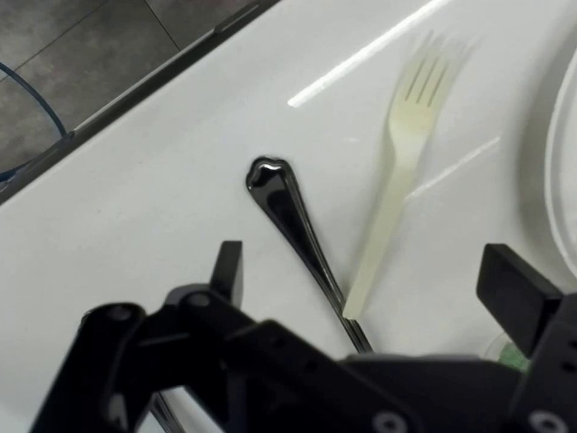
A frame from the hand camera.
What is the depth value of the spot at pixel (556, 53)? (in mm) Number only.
232
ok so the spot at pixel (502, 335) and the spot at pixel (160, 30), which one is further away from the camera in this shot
spot at pixel (160, 30)
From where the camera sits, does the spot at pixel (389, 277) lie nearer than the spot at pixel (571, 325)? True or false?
False.
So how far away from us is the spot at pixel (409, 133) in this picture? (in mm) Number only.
225
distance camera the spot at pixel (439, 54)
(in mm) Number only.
221
